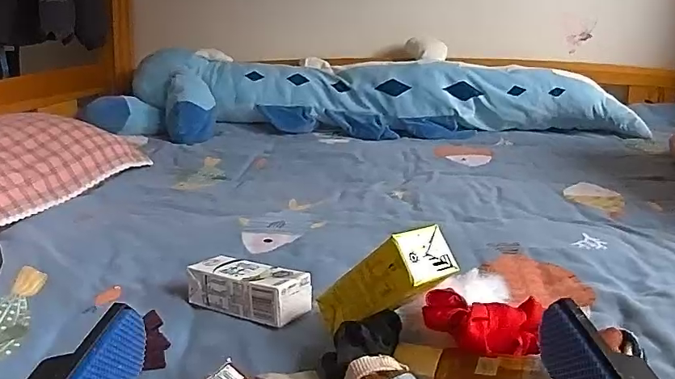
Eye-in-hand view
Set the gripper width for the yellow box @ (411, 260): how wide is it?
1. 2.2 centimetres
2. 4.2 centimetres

2. 4.2 centimetres

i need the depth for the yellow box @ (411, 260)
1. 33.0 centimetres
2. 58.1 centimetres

1. 33.0 centimetres

